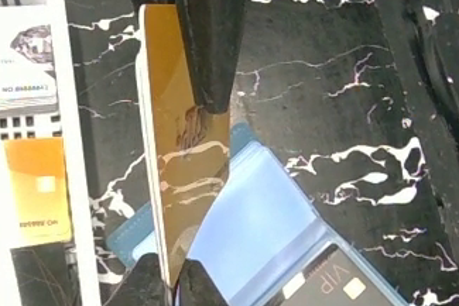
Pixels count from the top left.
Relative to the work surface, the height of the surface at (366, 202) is 0.00 metres.
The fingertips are 0.20 metres off the work surface.
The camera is 0.35 metres above the work surface.
